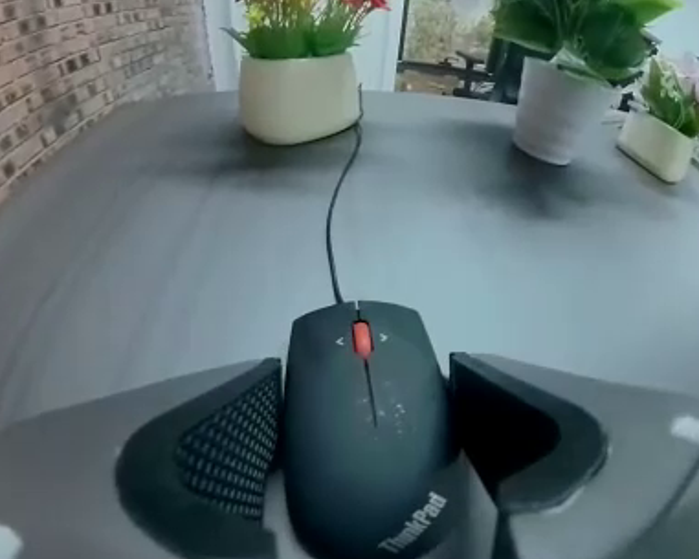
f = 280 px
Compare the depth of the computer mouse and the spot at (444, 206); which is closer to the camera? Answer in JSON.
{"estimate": "computer mouse"}
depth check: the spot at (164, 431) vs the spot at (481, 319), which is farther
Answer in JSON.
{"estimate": "spot at (481, 319)"}
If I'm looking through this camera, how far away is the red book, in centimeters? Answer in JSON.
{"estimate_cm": null}
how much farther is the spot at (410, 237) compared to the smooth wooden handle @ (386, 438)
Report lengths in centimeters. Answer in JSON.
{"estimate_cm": null}
